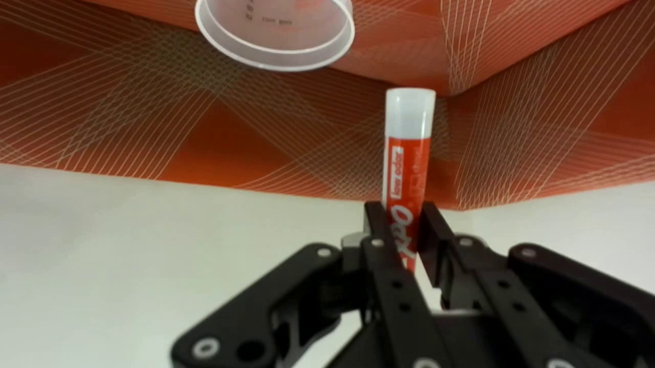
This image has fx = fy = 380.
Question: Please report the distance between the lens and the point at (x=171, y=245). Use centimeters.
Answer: roughly 96.1 cm

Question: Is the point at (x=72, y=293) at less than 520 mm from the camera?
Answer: no

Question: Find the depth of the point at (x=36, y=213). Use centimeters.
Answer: roughly 84.0 cm

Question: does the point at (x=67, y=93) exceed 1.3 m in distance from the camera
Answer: no

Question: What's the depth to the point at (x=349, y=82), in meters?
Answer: roughly 1.064 m

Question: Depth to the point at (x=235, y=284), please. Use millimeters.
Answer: roughly 1029 mm

